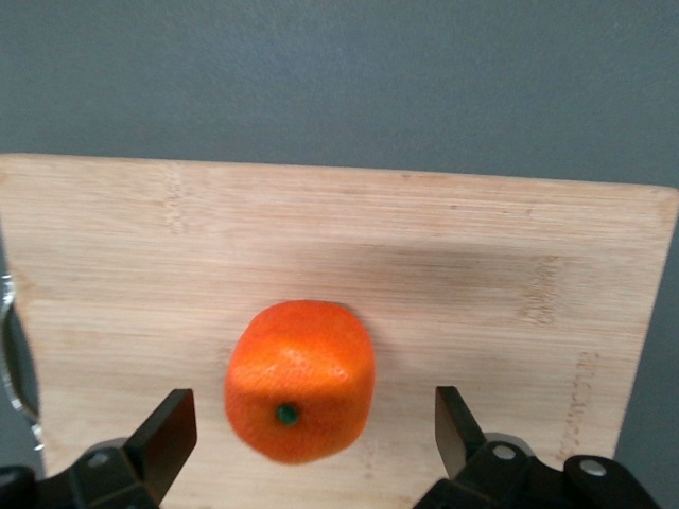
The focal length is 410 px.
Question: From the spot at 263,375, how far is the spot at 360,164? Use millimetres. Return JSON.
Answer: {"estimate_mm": 109}

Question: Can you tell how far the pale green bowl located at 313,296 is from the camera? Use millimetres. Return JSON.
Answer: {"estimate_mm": null}

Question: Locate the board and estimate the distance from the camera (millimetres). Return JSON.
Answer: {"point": [477, 277], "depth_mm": 201}

